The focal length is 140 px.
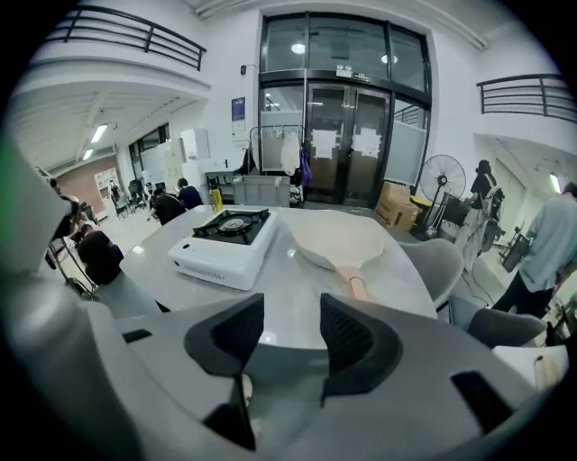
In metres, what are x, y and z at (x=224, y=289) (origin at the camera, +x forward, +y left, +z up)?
(0.322, 0.181, -0.160)

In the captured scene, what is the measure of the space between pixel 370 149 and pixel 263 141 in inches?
85.66

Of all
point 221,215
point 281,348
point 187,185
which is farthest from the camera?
point 187,185

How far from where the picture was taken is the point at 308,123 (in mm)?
2254

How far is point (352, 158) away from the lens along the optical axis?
95.48 inches

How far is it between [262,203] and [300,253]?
217.8 cm

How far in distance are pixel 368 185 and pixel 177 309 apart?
321.1cm

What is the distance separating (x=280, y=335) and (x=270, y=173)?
10.106ft

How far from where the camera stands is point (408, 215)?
190.2cm

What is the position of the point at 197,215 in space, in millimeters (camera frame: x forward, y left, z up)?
(702, 551, 78)

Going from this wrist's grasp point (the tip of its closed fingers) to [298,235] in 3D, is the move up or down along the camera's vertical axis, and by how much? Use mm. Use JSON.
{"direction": "up", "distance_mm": 34}

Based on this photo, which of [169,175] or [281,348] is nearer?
[281,348]

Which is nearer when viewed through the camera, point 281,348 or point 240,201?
point 281,348

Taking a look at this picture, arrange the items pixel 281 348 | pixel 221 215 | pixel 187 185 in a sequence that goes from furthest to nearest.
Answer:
1. pixel 187 185
2. pixel 221 215
3. pixel 281 348

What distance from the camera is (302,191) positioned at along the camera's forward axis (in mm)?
2517

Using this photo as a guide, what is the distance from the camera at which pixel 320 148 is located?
2.459 meters

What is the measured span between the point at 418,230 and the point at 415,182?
3.708 feet

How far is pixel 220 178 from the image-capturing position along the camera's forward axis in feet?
8.830

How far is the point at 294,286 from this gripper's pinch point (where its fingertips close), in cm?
26.0

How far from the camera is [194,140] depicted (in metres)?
2.102

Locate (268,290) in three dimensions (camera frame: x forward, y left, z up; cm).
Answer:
(33.2, 6.3, -15.8)

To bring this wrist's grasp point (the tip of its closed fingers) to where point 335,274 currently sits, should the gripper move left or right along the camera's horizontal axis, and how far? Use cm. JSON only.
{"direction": "right", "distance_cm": 13.6}

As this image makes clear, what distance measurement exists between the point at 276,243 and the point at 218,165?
117.61 inches

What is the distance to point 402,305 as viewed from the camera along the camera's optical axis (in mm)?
280

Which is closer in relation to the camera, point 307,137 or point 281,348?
point 281,348

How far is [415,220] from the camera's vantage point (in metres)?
1.924

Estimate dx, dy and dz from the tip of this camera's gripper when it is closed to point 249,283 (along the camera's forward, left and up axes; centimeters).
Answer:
(20.8, 9.9, -8.0)
